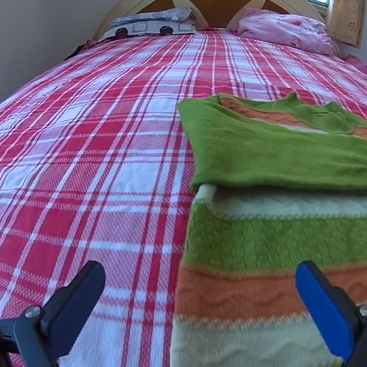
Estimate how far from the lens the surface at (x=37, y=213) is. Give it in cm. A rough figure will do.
That's 19 centimetres.
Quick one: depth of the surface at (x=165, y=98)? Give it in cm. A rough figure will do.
Roughly 35 centimetres.
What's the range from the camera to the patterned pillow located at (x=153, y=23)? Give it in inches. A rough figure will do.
Depth: 44 inches.
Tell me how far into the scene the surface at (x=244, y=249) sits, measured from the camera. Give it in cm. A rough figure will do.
Approximately 15 centimetres.
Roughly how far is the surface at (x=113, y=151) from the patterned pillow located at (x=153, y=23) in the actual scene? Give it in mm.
About 1283 millimetres apart.
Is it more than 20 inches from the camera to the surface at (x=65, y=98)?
Nope
